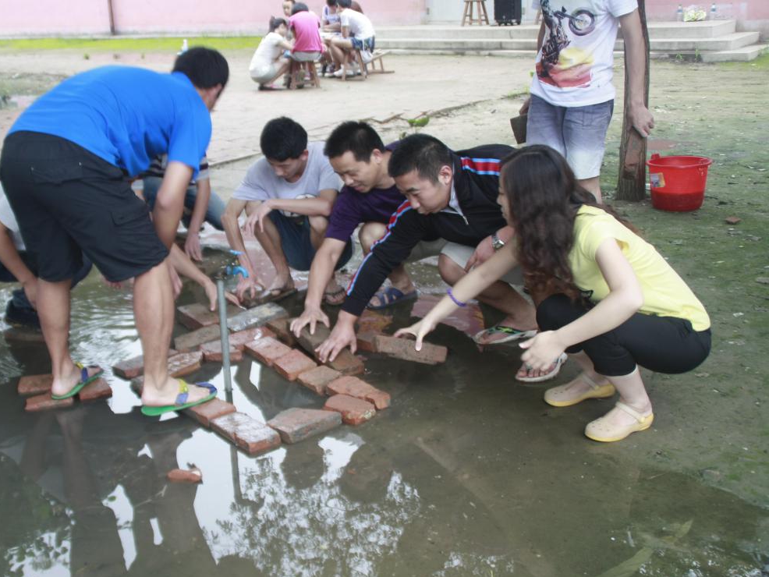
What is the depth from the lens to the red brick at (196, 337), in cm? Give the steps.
Edges: (174, 347), (219, 331)
True span across the view ≈ 24.6 cm
Apparent span = sqrt((219 - 174)^2 + (347 - 331)^2) = 48 px
Focal length ≈ 780 px
Distance = focal length * true span / apparent span = 780 * 24.6 / 48 = 399.8 cm
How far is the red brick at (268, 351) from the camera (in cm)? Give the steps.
Edges: (244, 346), (292, 349)
True span across the view ≈ 23.1 cm
Apparent span = sqrt((292 - 244)^2 + (349 - 346)^2) = 48 px
Distance = focal length * true span / apparent span = 780 * 23.1 / 48 = 375.4 cm
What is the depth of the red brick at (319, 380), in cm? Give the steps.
Edges: (297, 379), (341, 374)
True span across the view ≈ 20.3 cm
Apparent span = sqrt((341 - 297)^2 + (379 - 374)^2) = 44 px
Distance = focal length * true span / apparent span = 780 * 20.3 / 44 = 359.9 cm
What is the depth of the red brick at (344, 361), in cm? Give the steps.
Edges: (335, 357), (363, 372)
True span across the view ≈ 14.9 cm
Apparent span = sqrt((363 - 335)^2 + (372 - 357)^2) = 32 px
Distance = focal length * true span / apparent span = 780 * 14.9 / 32 = 363.2 cm
